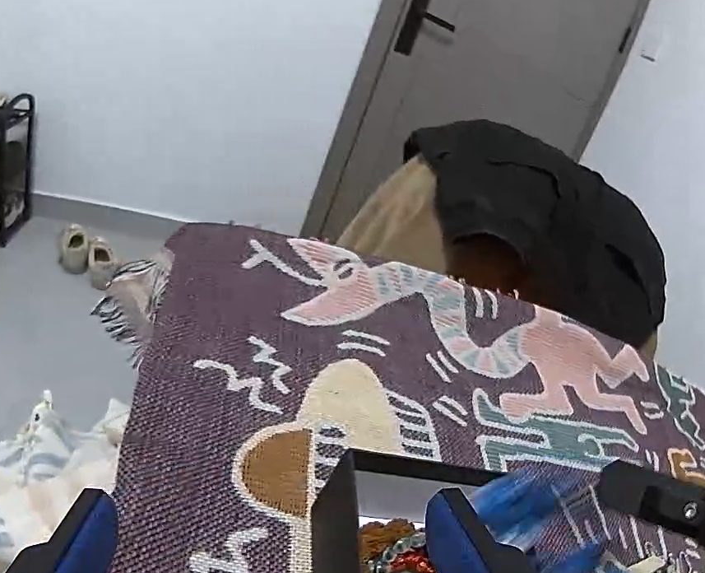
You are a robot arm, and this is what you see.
Point to a purple woven cloth. column 230, row 462
the spot at column 496, row 332 vs the spot at column 544, row 4, which is further away the spot at column 544, row 4
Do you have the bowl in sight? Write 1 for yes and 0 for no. 0
How far is the spot at column 126, row 164 to the spot at column 165, row 193? 17.7 cm
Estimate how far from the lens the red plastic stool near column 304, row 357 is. I don't see a red plastic stool.
